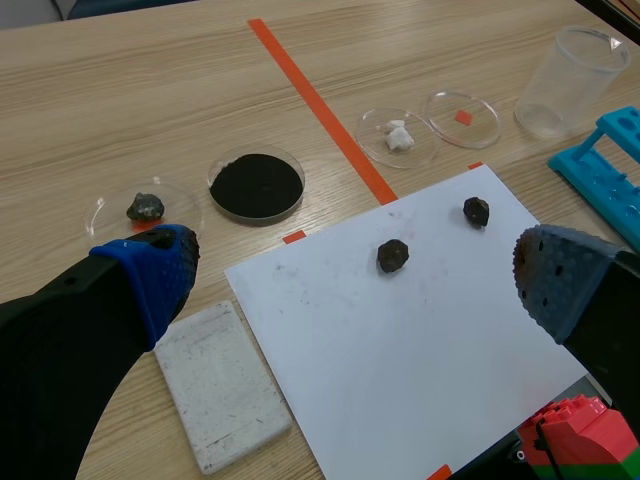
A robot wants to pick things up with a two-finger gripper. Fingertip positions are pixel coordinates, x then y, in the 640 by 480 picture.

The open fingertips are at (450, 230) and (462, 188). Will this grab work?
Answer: No

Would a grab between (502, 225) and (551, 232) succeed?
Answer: No

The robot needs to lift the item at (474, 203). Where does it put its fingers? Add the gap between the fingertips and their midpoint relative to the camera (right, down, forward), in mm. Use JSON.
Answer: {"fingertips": [[457, 213], [489, 212]], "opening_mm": 35, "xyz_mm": [145, -33, 379]}

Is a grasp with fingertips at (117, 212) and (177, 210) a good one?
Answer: Yes

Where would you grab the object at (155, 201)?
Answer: [[143, 244], [150, 184]]

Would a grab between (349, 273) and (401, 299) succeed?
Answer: No

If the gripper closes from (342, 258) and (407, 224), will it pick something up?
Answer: No

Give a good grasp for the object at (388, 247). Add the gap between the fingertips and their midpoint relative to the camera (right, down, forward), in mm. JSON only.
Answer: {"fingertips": [[366, 245], [415, 271]], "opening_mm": 48, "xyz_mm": [58, 10, 342]}

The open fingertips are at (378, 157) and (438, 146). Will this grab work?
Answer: No

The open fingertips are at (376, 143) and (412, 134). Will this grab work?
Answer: Yes

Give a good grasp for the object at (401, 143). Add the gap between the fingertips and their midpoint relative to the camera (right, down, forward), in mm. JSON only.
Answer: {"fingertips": [[374, 142], [413, 135]], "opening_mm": 47, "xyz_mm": [76, -116, 421]}

